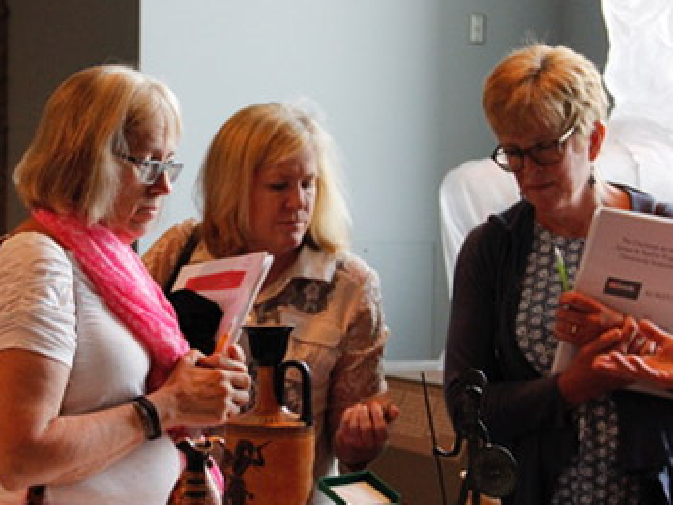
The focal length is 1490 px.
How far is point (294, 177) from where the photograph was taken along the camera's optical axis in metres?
2.94

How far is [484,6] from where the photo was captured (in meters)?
5.65

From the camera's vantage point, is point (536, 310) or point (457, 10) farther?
point (457, 10)

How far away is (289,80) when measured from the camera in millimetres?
5270

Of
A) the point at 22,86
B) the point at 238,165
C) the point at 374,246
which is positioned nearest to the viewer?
the point at 238,165

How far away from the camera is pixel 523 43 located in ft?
18.7

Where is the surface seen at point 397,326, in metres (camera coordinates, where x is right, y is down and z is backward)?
(0.22, 0.27, -5.53)

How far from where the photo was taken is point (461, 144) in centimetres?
565

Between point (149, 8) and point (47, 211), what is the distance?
2.72 m

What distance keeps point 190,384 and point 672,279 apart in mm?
838

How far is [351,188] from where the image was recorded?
17.9 ft

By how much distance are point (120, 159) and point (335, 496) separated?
2.20 ft

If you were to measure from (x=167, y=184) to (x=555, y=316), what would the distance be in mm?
723

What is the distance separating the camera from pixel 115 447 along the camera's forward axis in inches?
91.3

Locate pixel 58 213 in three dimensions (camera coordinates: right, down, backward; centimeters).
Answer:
(-46, -6, -243)

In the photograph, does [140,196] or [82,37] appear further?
[82,37]

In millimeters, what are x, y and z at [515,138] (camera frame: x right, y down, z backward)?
(316, -202, -2680)

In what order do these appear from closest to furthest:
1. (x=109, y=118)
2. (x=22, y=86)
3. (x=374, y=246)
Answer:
(x=109, y=118)
(x=374, y=246)
(x=22, y=86)

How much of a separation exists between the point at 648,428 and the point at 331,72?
2.96 meters

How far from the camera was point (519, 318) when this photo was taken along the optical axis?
275cm

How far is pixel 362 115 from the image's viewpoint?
545cm

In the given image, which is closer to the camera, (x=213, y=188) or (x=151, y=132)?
(x=151, y=132)

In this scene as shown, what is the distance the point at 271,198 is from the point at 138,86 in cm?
55
